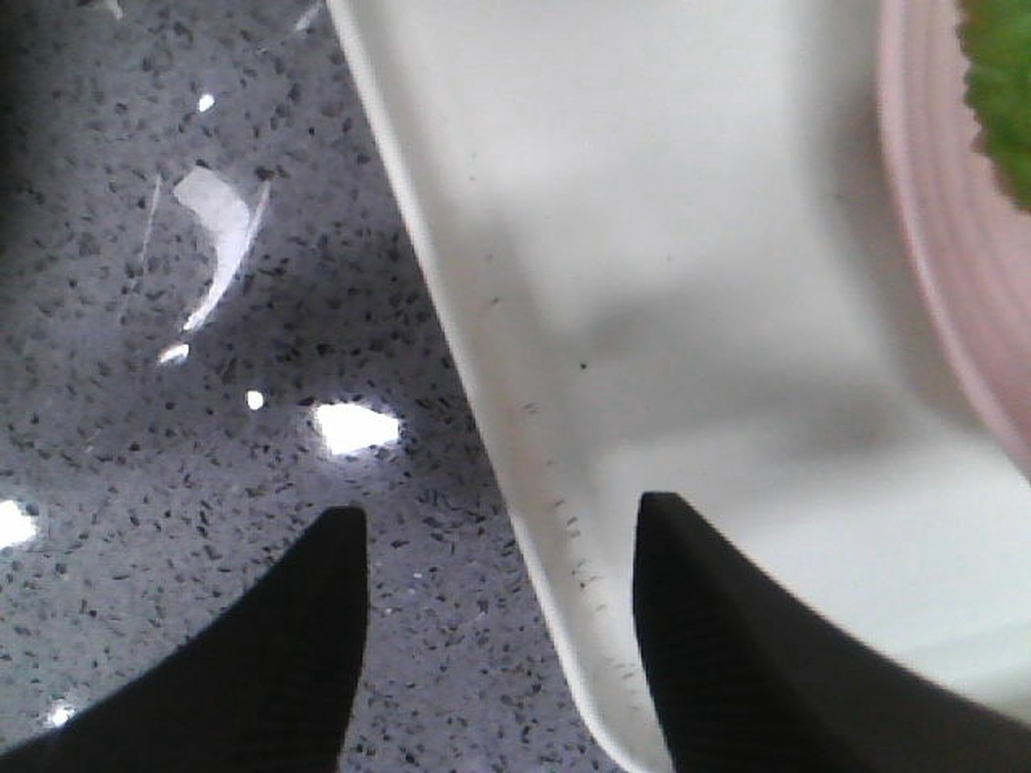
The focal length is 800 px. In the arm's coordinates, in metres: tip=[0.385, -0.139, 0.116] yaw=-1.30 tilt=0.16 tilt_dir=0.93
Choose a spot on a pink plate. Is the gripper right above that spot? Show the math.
Pink plate: at (968, 237)
Spot straight below the gripper: (507, 476)
Offset right in the picture ≈ 0.076 m
Offset up in the picture ≈ 0.046 m
Picture right, in the arm's axes = (cos(yaw), sin(yaw)) = (cos(-1.30), sin(-1.30)) = (0.267, -0.964)
Picture up, in the arm's axes = (-sin(yaw), cos(yaw)) = (0.964, 0.267)
Move = offset right × picture right + offset up × picture up = 0.076 × (0.267, -0.964) + 0.046 × (0.964, 0.267) = (0.065, -0.061) m
Target = tip + move = (0.385, -0.139) + (0.065, -0.061) = (0.450, -0.200) m
Distance to move = √(0.065² + (-0.061)²) = 0.089 m
Lined up (within 0.02 m)? 0.089 ≥ 0.02, so no
